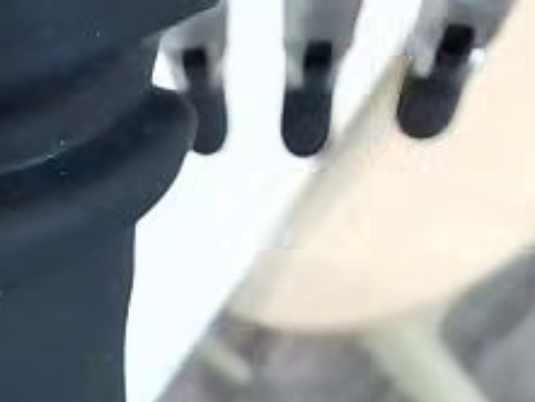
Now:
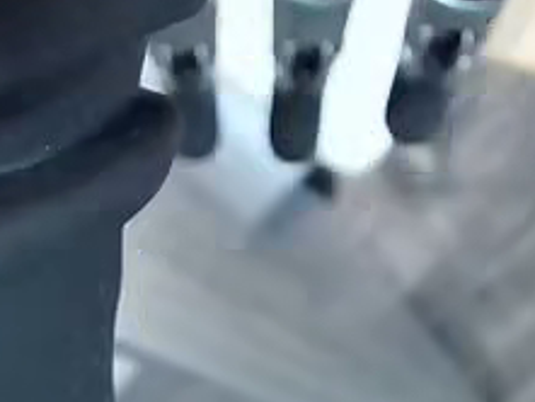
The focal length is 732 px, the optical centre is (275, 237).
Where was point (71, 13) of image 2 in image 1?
on the gripper
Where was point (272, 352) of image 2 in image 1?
out of view
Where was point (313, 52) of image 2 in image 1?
on the gripper
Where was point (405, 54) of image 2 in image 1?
on the gripper
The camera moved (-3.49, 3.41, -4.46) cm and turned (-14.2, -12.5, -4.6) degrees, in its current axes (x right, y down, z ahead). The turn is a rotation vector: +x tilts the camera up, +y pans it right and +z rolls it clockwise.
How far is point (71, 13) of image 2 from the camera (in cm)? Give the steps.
In image 1: it moves with the camera, so can't triangulate
Depth by eye ≈ 5.3 cm
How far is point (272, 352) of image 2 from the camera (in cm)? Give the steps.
In image 1: out of view, so can't triangulate
Depth by eye ≈ 42.2 cm
